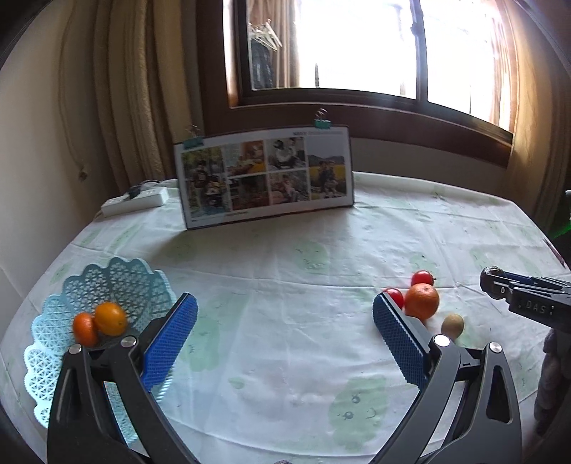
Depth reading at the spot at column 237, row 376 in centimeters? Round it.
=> 15 cm
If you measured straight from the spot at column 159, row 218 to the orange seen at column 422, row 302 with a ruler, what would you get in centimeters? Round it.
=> 44 cm
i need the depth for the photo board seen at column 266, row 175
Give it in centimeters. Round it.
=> 34 cm
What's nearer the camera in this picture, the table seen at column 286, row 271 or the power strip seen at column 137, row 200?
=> the table
